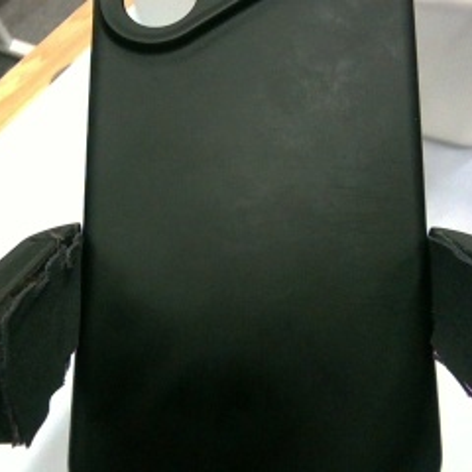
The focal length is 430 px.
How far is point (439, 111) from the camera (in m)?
0.252
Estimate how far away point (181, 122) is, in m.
0.092
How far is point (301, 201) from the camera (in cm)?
8.8
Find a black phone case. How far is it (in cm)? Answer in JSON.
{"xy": [254, 358], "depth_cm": 8.3}
